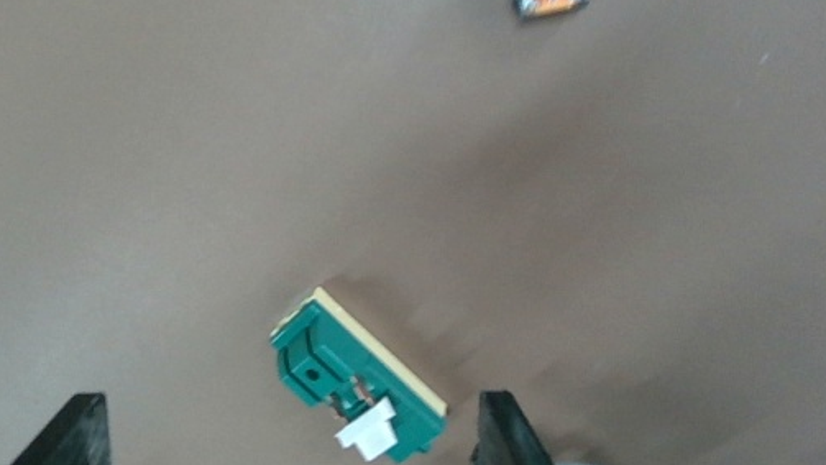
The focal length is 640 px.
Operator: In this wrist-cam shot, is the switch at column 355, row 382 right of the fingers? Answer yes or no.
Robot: yes
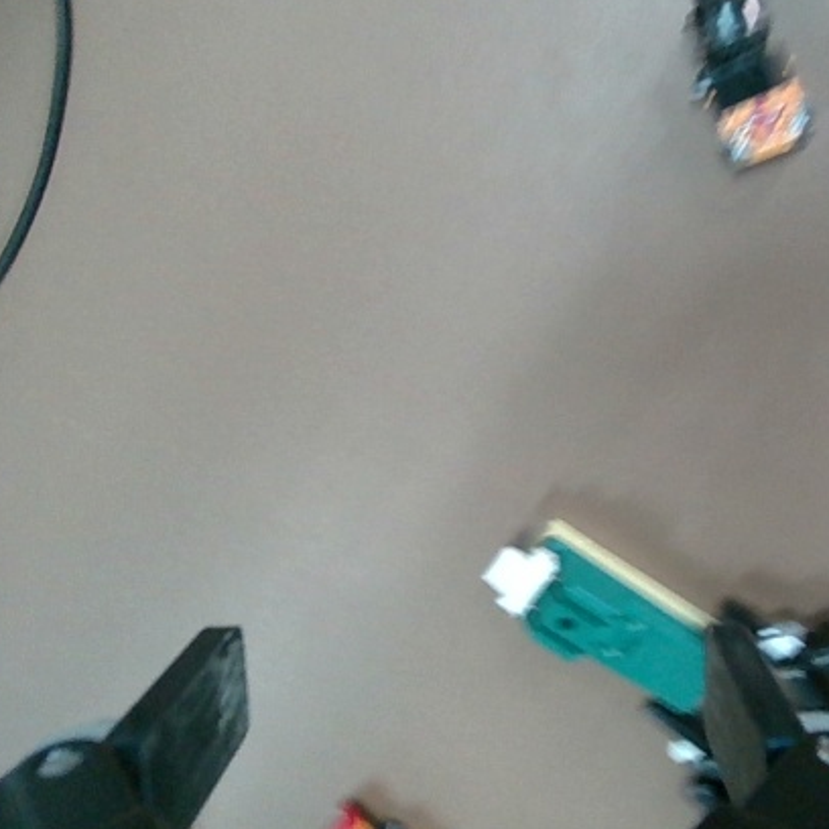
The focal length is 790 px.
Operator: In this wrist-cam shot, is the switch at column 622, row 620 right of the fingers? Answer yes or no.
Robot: yes
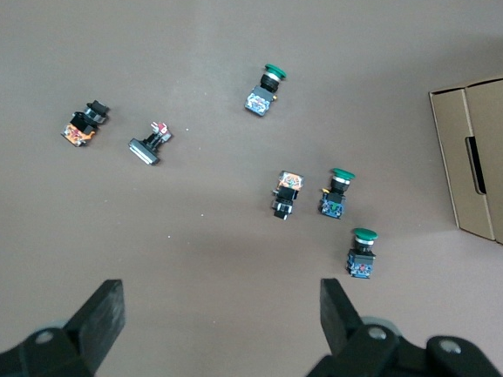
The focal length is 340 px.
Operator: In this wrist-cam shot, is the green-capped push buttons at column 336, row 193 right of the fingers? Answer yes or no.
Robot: yes
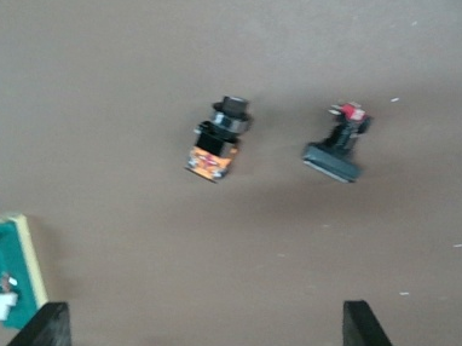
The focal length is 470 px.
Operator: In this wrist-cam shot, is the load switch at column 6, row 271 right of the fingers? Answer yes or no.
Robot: no
